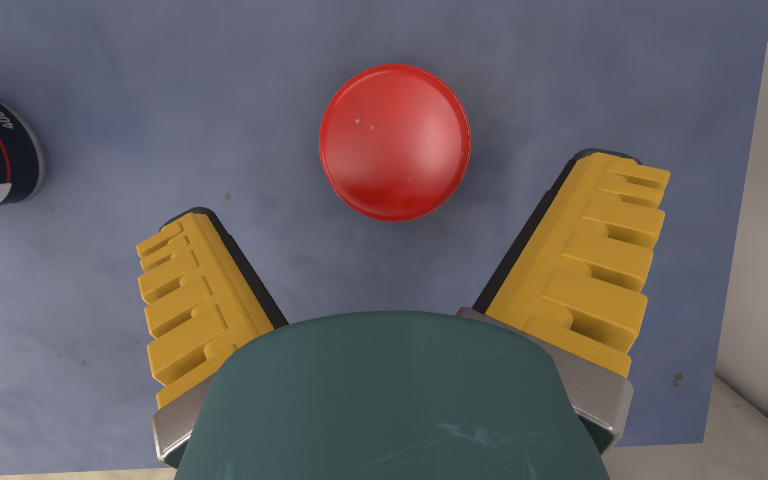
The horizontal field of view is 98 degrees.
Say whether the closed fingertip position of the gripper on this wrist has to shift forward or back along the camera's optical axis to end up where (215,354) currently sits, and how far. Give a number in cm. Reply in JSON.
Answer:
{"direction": "back", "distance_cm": 5.0}

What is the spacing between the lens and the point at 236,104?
0.19 meters

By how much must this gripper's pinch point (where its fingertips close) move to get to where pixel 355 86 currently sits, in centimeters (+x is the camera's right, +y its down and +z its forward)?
(-1.2, -5.1, 1.4)

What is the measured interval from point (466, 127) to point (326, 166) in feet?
0.19

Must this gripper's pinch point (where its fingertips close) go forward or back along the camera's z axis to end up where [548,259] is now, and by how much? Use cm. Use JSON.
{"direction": "back", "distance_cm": 4.8}

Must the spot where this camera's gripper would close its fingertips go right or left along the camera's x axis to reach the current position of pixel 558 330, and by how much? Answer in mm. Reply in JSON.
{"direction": "right", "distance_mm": 29}

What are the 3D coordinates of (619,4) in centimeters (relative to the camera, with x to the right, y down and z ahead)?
(11.1, -11.1, 15.9)

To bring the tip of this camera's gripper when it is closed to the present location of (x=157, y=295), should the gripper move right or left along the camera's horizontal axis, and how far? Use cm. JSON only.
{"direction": "left", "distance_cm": 5.9}

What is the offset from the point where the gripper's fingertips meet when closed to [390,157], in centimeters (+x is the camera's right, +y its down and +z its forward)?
(0.1, -2.6, 2.1)

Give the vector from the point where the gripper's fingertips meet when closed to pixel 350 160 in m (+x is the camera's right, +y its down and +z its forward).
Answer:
(-0.015, -0.025, 0.023)

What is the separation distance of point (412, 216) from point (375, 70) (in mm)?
60

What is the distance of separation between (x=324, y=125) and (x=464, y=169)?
0.06 m

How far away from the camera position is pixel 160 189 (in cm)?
20.6

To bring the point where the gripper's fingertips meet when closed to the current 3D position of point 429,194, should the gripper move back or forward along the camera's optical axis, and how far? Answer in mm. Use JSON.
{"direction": "forward", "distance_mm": 24}

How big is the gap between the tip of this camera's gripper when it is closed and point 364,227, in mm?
86

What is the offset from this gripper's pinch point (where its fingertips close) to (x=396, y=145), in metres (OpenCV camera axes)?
(0.004, -0.030, 0.019)

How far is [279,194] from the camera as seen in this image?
0.660 feet

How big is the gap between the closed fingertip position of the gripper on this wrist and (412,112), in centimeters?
4.6

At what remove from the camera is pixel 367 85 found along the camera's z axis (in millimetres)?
131

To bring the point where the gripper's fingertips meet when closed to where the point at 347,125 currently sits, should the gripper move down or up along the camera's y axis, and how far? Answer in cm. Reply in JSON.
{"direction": "up", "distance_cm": 3.8}
